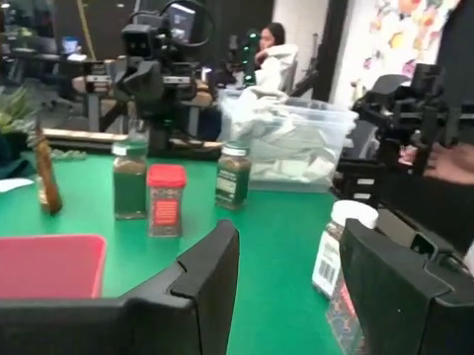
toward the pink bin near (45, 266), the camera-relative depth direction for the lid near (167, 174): closer
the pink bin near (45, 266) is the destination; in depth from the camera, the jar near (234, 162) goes closer
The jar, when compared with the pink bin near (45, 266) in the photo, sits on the right.
